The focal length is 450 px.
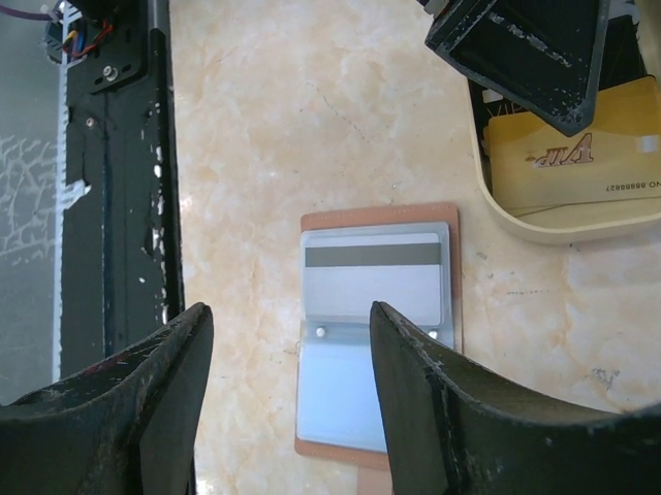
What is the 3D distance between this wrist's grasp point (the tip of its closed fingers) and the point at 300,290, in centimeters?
14.5

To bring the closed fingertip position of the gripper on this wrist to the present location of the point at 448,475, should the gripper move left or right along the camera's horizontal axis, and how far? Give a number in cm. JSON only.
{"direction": "right", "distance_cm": 3.3}

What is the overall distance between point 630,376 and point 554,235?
0.08 metres

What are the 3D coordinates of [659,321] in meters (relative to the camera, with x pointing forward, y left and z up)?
(0.234, -0.166, -0.037)

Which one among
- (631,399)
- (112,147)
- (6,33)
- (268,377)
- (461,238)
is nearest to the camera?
(631,399)

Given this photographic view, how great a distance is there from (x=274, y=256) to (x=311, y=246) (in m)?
0.04

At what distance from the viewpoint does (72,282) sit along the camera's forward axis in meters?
0.38

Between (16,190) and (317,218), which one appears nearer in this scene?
(317,218)

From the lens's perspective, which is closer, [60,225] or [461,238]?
[461,238]

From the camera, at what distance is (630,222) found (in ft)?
0.69

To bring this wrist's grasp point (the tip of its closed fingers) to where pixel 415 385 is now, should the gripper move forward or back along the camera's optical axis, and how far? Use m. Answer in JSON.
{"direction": "back", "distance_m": 0.054}

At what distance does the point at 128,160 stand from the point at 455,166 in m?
0.28

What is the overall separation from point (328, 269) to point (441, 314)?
7.4 centimetres

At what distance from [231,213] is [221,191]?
0.02 meters

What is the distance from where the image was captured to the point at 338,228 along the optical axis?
0.31 meters

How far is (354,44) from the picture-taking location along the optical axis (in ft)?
1.08

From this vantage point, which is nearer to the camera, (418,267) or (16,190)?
(418,267)

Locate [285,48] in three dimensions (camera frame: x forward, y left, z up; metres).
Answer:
(0.352, 0.036, 0.157)

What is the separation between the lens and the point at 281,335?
30.8 centimetres

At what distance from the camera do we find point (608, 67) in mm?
252

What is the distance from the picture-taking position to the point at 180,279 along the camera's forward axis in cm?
35.0

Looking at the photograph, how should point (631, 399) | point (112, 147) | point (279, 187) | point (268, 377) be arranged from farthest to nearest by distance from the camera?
point (112, 147)
point (279, 187)
point (268, 377)
point (631, 399)

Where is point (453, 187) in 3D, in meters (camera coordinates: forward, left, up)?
(0.284, -0.076, 0.038)

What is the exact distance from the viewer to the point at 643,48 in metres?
0.25

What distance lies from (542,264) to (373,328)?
156 millimetres

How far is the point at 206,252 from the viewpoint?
345 mm

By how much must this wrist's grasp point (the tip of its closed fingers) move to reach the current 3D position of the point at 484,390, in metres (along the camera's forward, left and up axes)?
(-0.068, -0.040, -0.004)
